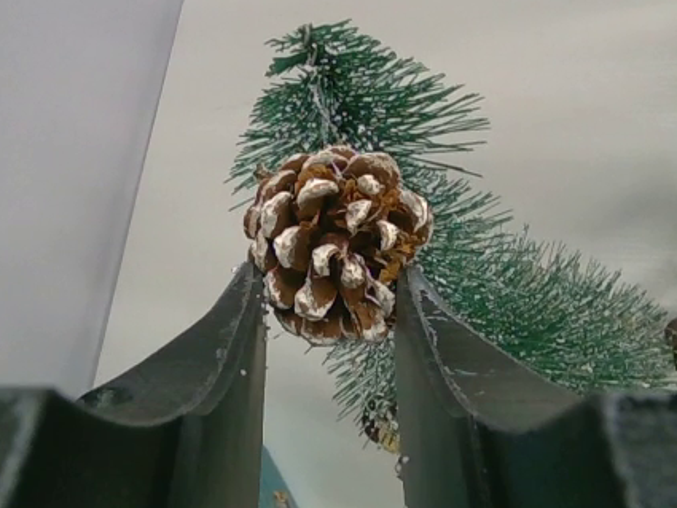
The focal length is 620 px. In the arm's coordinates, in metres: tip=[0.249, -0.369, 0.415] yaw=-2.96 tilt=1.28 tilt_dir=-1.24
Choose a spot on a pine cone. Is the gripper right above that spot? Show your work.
Pine cone: pixel (333, 226)
Going straight down, the gripper lands at: (337, 277)
Error right in the picture ≈ 0.005 m
Error up in the picture ≈ 0.008 m
Picture right, in the arm's axes = (cos(yaw), sin(yaw)) = (cos(-2.96), sin(-2.96)) = (-0.984, -0.181)
Picture up, in the arm's axes = (-sin(yaw), cos(yaw)) = (0.181, -0.984)
Move = error right × picture right + error up × picture up = 0.005 × (-0.984, -0.181) + 0.008 × (0.181, -0.984) = (-0.003, -0.009) m
Goal = tip + move = (0.249, -0.369) + (-0.003, -0.009) = (0.246, -0.378) m
Length of the move = √((-0.003)² + (-0.009)²) = 0.009 m
Lined up (within 0.02 m)? 0.009 < 0.02, so yes
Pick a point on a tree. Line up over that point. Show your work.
Tree: pixel (564, 314)
Going straight down, the gripper lands at: (337, 277)
Error right in the picture ≈ 0.030 m
Error up in the picture ≈ 0.015 m (measured in the arm's xy plane; from this camera angle, the point appears below the landing spot)
Picture right, in the arm's axes = (cos(yaw), sin(yaw)) = (cos(-2.96), sin(-2.96)) = (-0.984, -0.181)
Picture up, in the arm's axes = (-sin(yaw), cos(yaw)) = (0.181, -0.984)
Move = error right × picture right + error up × picture up = 0.030 × (-0.984, -0.181) + 0.015 × (0.181, -0.984) = (-0.027, -0.020) m
Goal = tip + move = (0.249, -0.369) + (-0.027, -0.020) = (0.222, -0.389) m
Length of the move = √((-0.027)² + (-0.020)²) = 0.034 m
Lined up to begin with (within 0.02 m)? 0.034 ≥ 0.02, so no
